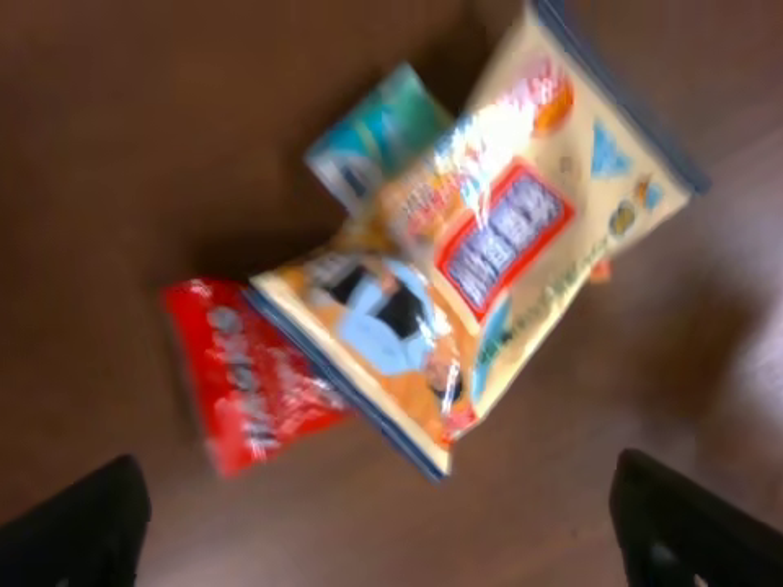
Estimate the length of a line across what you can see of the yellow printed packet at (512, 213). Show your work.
Real size ~ 21.2 cm
Edges: (338, 388), (627, 99)
Size in pixels = sqrt((627 - 338)**2 + (388 - 99)**2) = 409 px
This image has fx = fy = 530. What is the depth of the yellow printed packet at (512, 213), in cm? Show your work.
Depth = focal length * real size / size in pixels = 530 * 21.2 / 409 = 27.5 cm
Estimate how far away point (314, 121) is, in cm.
31.8
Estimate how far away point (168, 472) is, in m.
0.345
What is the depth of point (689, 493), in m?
0.074
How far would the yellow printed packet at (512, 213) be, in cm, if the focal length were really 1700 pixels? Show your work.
Depth = focal length * real size / size in pixels = 1700 * 21.2 / 409 = 88.1 cm
